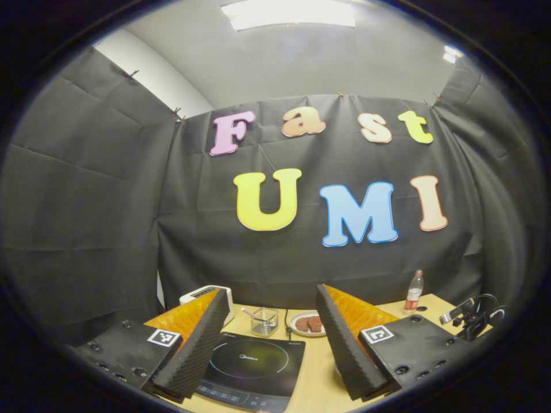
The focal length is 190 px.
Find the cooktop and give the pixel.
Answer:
(249, 367)

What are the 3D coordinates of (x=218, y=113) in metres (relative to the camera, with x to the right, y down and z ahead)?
(-0.420, -0.810, 1.182)

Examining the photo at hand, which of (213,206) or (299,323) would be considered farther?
(213,206)

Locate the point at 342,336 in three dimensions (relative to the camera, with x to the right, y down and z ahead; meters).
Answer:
(0.039, 0.082, 0.073)

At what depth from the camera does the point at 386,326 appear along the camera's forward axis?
65mm

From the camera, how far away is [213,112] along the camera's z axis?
1199 mm

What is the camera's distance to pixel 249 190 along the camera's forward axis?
96.7cm

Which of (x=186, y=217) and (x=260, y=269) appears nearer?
(x=260, y=269)

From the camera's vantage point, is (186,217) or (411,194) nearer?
(411,194)

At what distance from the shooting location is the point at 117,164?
0.675 metres

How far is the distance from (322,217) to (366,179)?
1.047 ft

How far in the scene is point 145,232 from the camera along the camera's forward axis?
0.842 metres

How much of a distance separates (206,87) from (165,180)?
244.4 centimetres

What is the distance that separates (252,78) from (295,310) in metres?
3.129

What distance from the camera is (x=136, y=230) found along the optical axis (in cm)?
78.0

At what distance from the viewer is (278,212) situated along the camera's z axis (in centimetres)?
90.3

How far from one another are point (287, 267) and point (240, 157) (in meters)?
0.737

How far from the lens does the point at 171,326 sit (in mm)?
77
